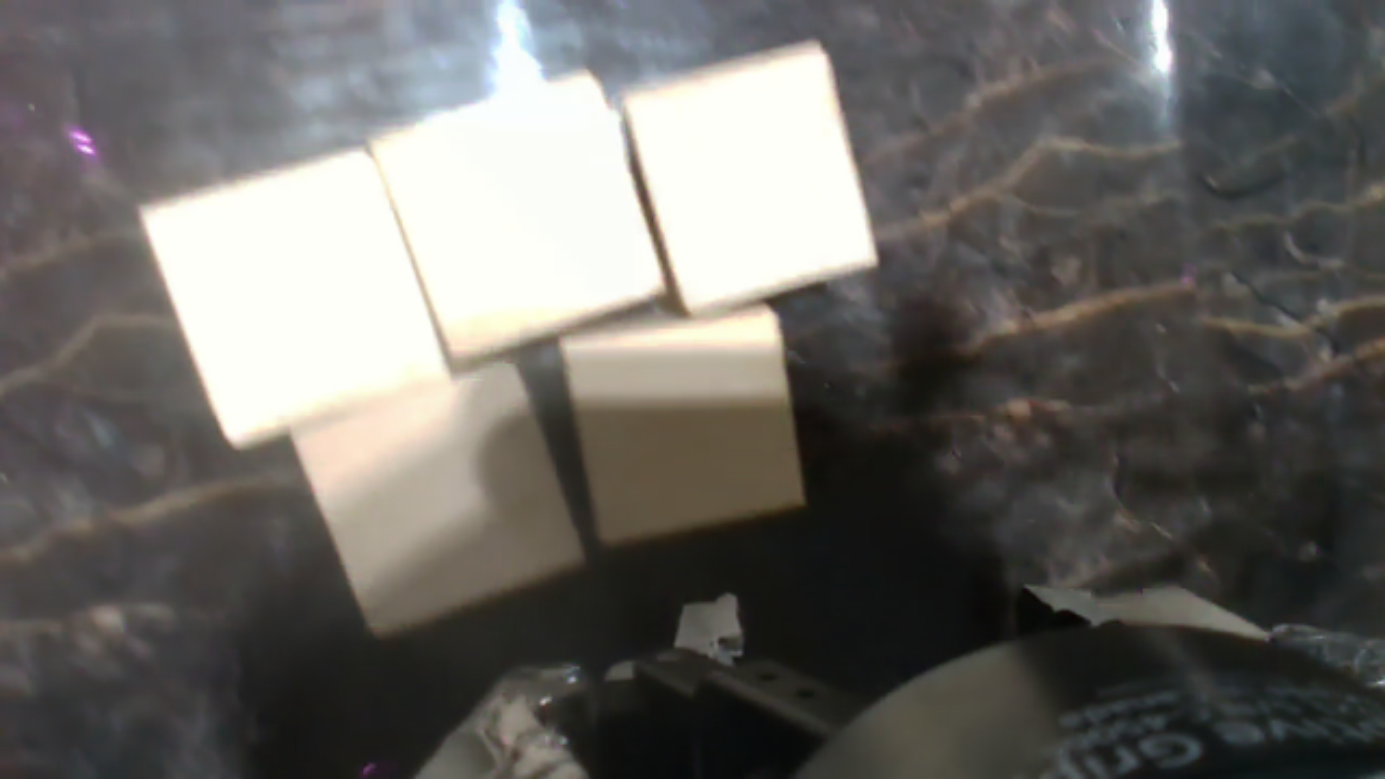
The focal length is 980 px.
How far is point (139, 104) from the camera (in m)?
0.24
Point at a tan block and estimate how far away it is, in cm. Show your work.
Location: (676, 381)
Edges: (581, 442), (790, 405)
Apparent span = √((790 − 581)² + (442 − 405)²) = 212 px
True span ≈ 4.9 cm
Depth = focal length × true span ÷ apparent span = 980 × 4.9 ÷ 212 = 22.7 cm
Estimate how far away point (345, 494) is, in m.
0.21
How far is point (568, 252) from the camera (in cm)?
21.5
